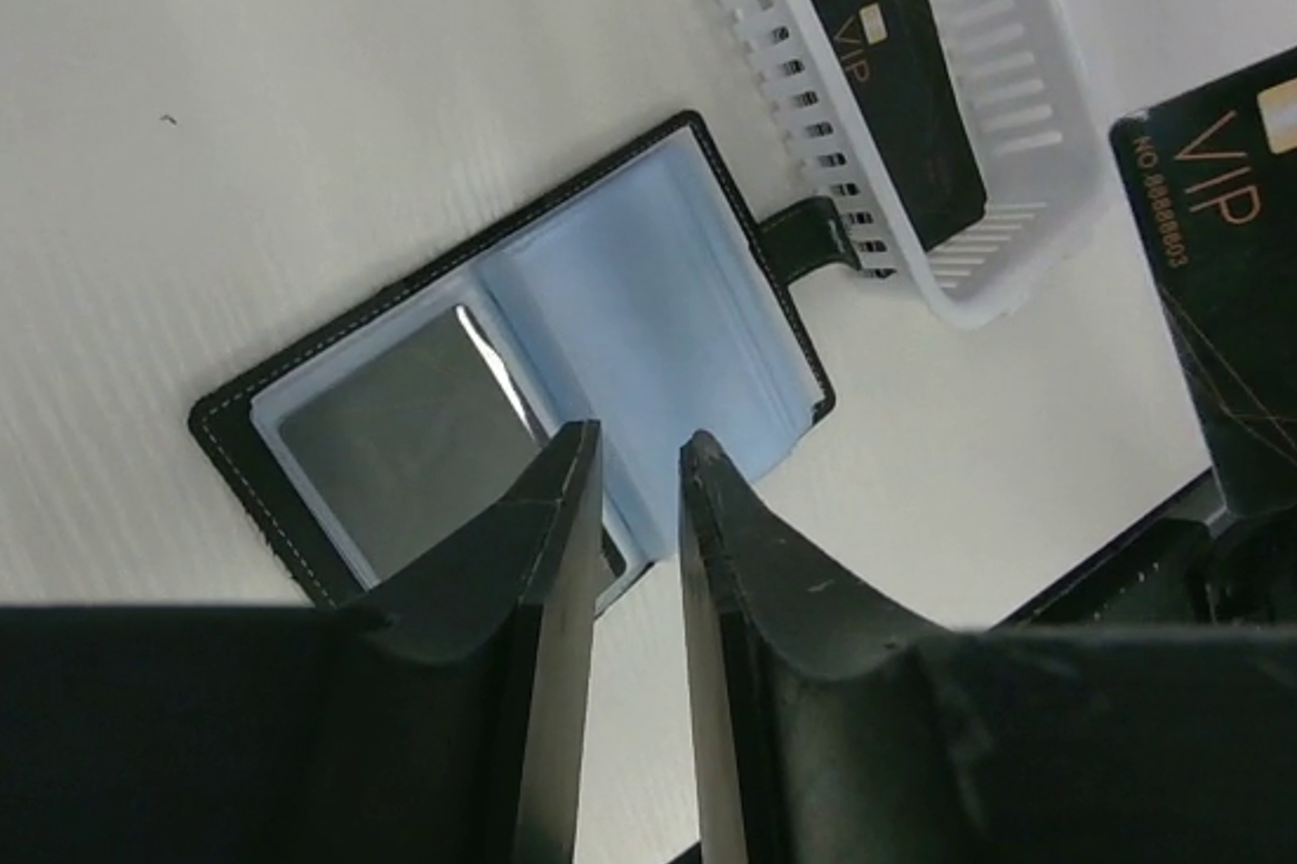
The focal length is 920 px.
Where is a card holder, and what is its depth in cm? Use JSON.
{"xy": [624, 304], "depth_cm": 24.6}
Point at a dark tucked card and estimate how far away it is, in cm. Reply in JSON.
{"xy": [1246, 170], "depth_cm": 14.9}
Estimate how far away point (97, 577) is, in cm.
19.4
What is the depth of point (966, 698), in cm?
3.2
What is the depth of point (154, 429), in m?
0.20
